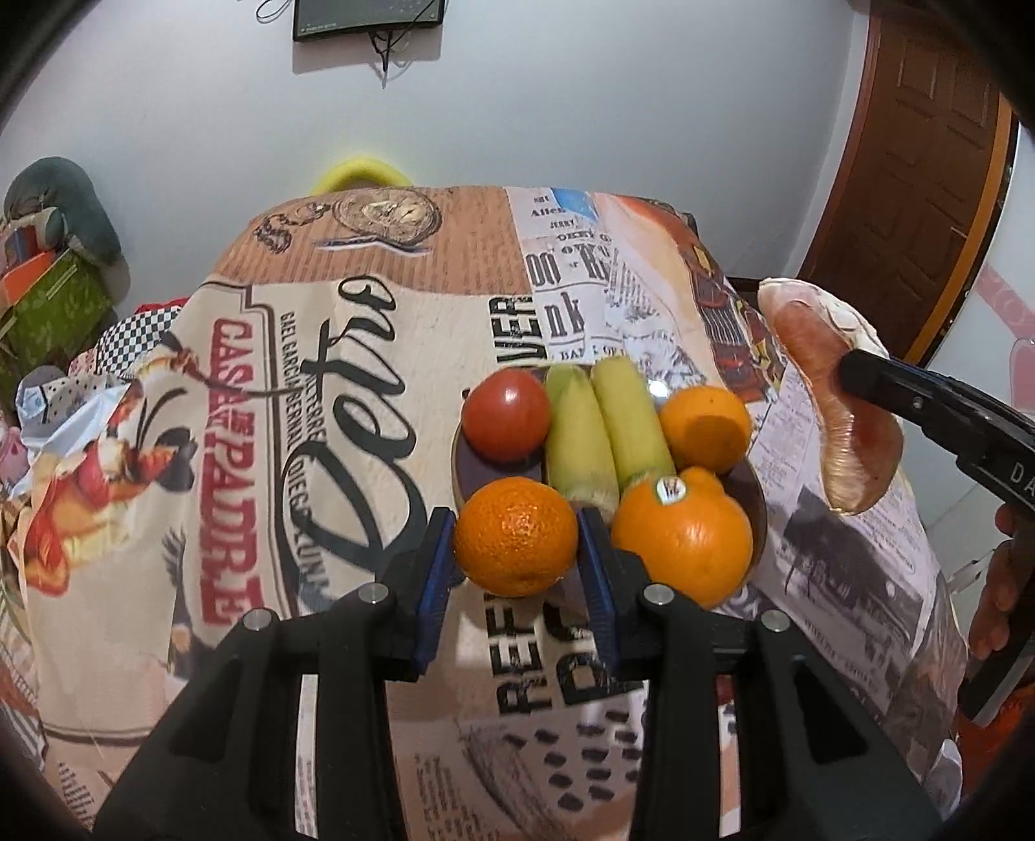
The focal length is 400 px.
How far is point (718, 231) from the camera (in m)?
1.44
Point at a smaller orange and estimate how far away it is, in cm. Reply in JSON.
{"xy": [707, 425], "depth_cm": 21.6}
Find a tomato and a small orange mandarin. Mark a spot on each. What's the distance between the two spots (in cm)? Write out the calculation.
Tomato: at (506, 414), depth: about 19.8 cm
Small orange mandarin: at (514, 545), depth: about 9.9 cm
Gap across the image: about 3.5 cm
Depth gap = 19.8 - 9.9 = 9.9 cm
Total distance = sqrt(gap across the image^2 + depth gap^2) = sqrt(3.5^2 + 9.9^2) = 10.5 cm
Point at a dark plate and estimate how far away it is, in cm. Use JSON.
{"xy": [755, 499], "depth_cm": 21.4}
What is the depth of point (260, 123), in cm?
69.0
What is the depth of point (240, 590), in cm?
15.2
